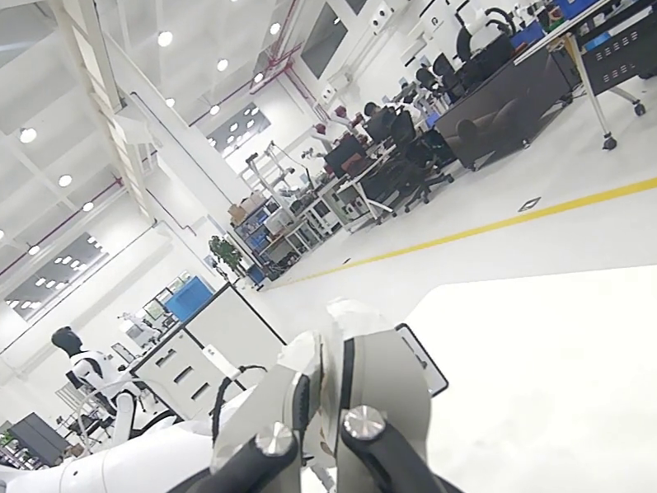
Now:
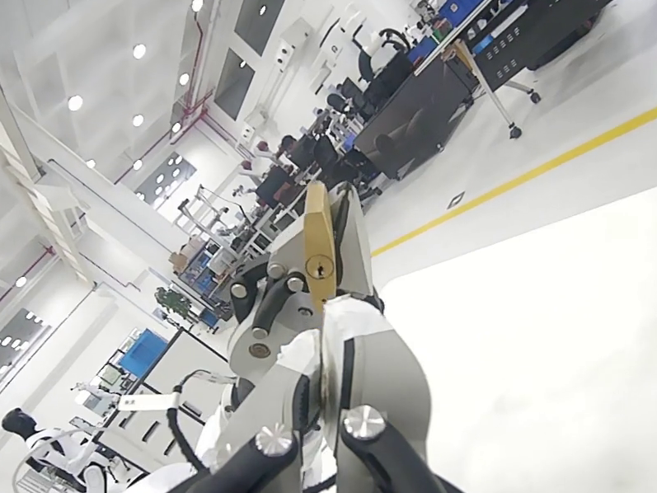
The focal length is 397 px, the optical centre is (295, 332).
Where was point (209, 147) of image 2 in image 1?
[287, 103]
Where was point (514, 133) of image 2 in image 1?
[608, 144]
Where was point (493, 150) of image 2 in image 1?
[582, 157]
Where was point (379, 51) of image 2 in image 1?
[482, 30]
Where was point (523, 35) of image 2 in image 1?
[640, 41]
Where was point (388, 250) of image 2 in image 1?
[446, 243]
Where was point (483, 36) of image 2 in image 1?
[597, 33]
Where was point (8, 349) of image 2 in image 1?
[67, 267]
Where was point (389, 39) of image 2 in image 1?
[495, 19]
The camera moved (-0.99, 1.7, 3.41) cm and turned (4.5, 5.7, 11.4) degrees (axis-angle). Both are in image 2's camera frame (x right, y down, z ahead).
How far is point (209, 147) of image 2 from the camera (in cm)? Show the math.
Same point in image 1: (287, 103)
Lens distortion: small
With the camera's turn undone = (287, 103) rotated by (-4.5, -5.7, -11.4) degrees = (208, 150)
Shift in y = 150 − 147 = 3 px, too small to triangulate
Estimated depth ≈ 612.5 cm
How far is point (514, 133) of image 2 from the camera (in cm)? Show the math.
Same point in image 1: (608, 144)
Lens distortion: too large to triangulate
Estimated depth ≈ 242.1 cm
